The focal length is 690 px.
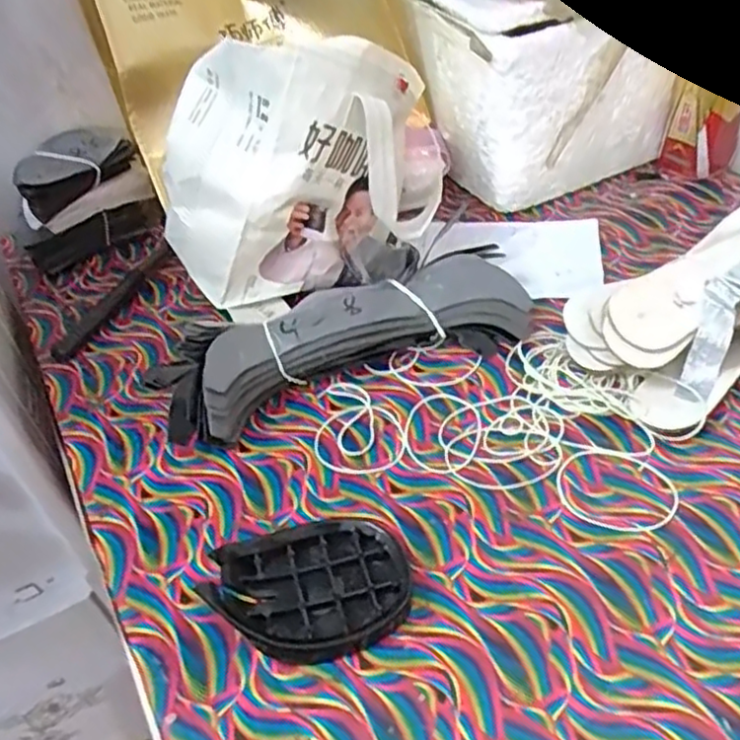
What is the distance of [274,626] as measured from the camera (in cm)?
42.7

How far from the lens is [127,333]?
0.683 meters

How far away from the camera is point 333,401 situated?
58.3 centimetres

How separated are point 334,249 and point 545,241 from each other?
9.28 inches

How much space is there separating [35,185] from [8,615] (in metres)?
0.491

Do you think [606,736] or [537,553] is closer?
[606,736]

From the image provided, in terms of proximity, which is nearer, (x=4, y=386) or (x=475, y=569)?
(x=475, y=569)

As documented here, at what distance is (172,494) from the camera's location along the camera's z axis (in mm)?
527

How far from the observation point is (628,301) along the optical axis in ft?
1.784

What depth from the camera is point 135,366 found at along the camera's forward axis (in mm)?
654

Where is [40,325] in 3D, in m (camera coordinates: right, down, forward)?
(-0.347, -0.047, 0.724)

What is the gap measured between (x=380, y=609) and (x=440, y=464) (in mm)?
130

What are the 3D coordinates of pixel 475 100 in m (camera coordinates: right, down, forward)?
(0.114, -0.292, 0.741)

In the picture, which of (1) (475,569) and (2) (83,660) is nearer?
(1) (475,569)

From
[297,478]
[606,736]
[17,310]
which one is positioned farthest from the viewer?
[17,310]

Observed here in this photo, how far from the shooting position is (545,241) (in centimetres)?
73.7

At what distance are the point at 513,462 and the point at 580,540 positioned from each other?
7.8 cm

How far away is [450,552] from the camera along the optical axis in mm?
464

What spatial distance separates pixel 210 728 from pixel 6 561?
47.1 cm

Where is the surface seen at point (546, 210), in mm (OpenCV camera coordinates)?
(203, -183, 790)

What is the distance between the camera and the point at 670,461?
504 millimetres

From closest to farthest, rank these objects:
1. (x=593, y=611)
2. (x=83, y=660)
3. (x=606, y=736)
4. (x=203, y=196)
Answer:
(x=606, y=736) → (x=593, y=611) → (x=203, y=196) → (x=83, y=660)

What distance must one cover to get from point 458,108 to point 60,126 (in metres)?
0.482
